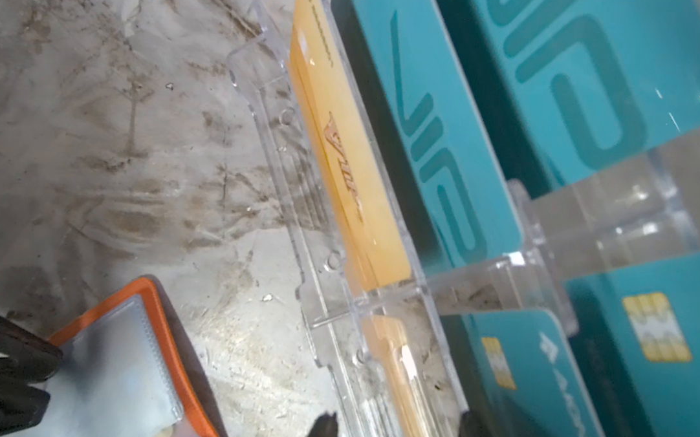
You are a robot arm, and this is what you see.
the surface at (179,333) depth (from camera): 20.4 cm
dist the surface at (299,415) to the surface at (263,222): 7.6 cm
more distant of the surface at (11,255) / the surface at (299,415): the surface at (11,255)
